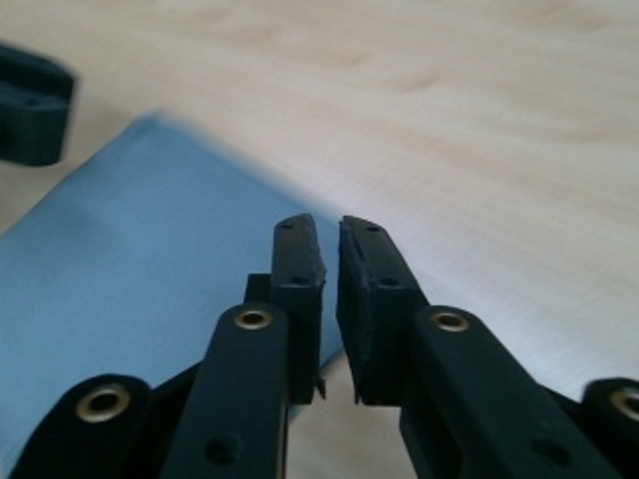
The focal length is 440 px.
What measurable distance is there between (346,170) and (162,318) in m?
0.083

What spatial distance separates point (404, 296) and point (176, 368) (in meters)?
0.085

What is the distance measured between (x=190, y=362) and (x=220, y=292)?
0.023 m

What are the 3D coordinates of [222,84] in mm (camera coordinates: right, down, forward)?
(-44, -71, 195)

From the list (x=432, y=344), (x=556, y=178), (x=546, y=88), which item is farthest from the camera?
(x=546, y=88)

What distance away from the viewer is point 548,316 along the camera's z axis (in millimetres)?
127

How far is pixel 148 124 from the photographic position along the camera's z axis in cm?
18.7

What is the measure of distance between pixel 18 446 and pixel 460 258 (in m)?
0.144

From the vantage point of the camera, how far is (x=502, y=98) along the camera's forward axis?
0.172 metres

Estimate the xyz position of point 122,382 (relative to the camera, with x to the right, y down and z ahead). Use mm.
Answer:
(-26, 19, 55)

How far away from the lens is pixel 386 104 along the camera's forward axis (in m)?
0.177

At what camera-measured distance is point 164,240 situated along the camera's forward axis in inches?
5.94

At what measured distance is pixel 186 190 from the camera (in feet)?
0.537

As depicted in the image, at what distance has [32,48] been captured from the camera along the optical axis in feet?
0.754

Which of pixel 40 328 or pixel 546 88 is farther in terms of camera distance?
pixel 546 88

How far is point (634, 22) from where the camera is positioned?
0.610 feet

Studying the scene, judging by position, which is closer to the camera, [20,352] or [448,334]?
[448,334]
